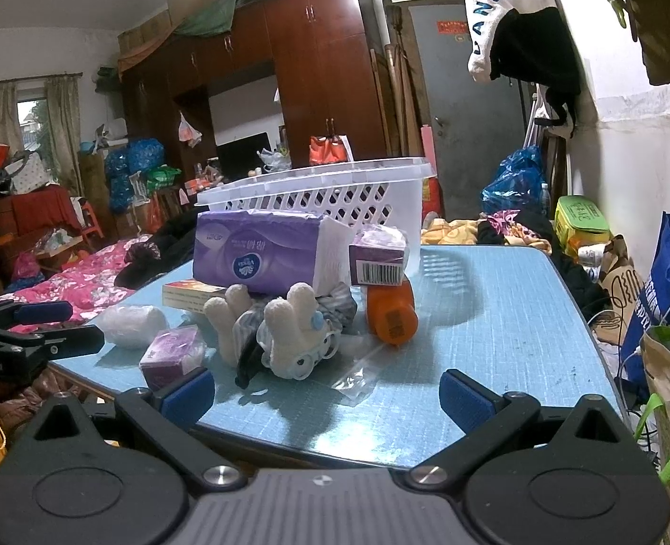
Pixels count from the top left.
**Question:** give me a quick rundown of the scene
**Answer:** A cluttered room with a table in front of the gripper, holding a plastic basket, tissue packs, a plush item and a few other small things. Behind it are a bed with floral bedding, a large wooden wardrobe and a grey door. Bags and clothes are piled around the sides.

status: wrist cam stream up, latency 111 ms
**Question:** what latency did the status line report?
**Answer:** 111 ms

**Question:** Estimate depth: the spot at 123,361. Use metres. Round it. Reply in plain English.
**Answer:** The spot at 123,361 sits about 0.30 m away.

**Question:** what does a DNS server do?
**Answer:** It translates domain names into IP addresses.

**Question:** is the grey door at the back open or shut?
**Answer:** It looks shut.

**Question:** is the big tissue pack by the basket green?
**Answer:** No, it's purple.

**Question:** Give an estimate of the distance between the orange bottle at 391,314 and the point at 498,311. Use metres. Round it. Reply in plain English.
**Answer:** That's roughly 0.12 m.

**Question:** Tell me the distance from the camera to the point at 294,340. Use metres. Round it. Reply in plain English.
**Answer:** Close to 0.22 m.

